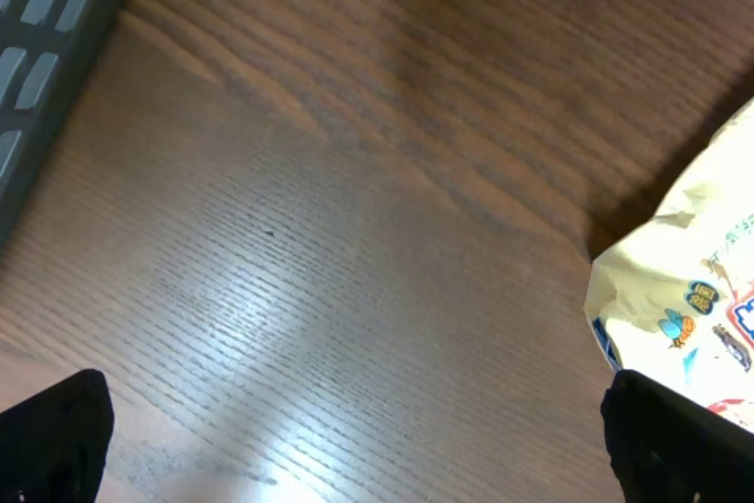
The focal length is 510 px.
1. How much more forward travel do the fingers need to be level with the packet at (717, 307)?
approx. 4.5 in
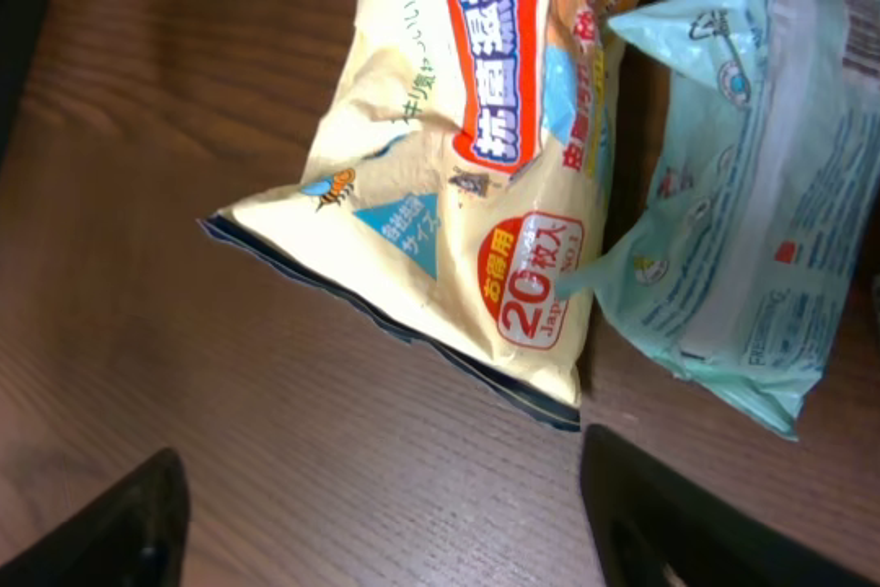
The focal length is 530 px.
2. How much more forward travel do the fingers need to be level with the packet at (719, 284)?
approx. 1.8 in
